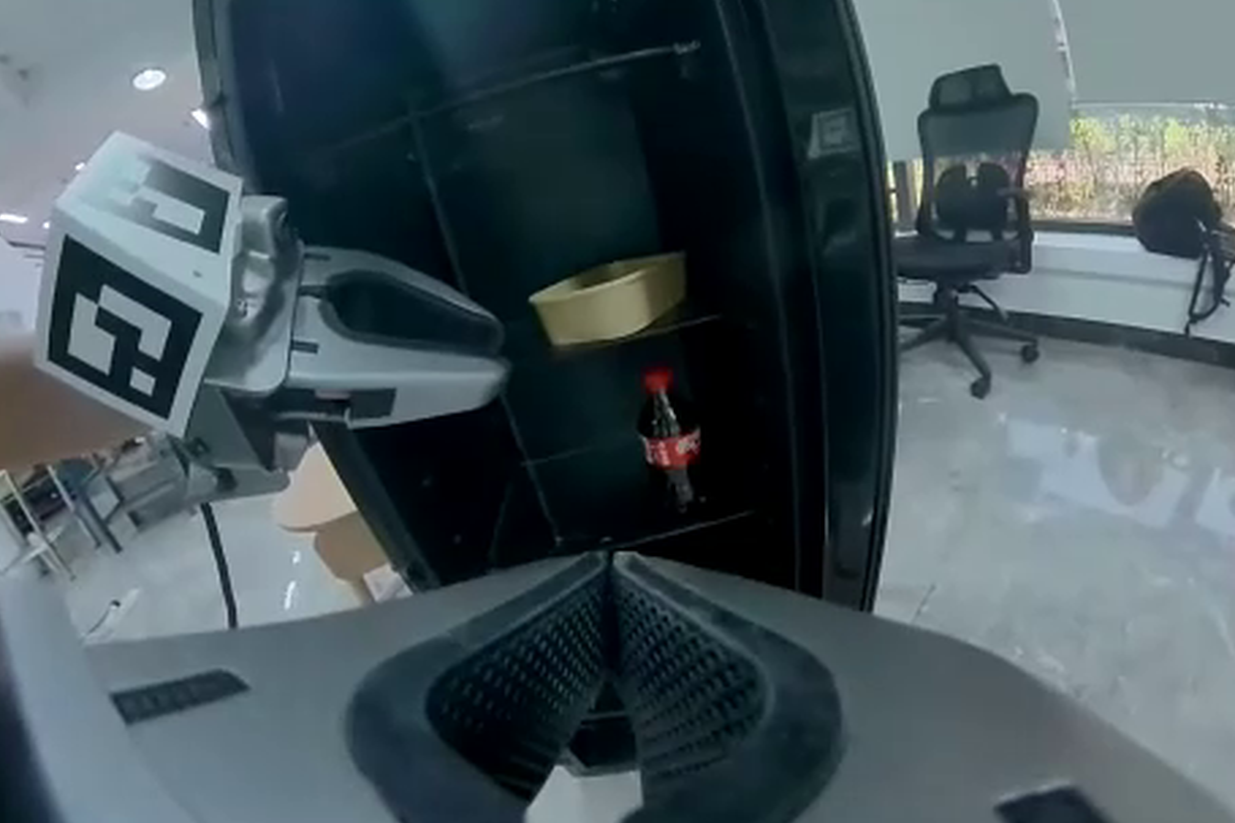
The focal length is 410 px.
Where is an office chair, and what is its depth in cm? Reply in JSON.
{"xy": [975, 207], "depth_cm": 120.8}
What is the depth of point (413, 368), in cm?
15.7
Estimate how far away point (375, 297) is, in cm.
19.6
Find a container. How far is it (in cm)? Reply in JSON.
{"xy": [609, 300], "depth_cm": 32.8}
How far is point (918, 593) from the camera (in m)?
0.644
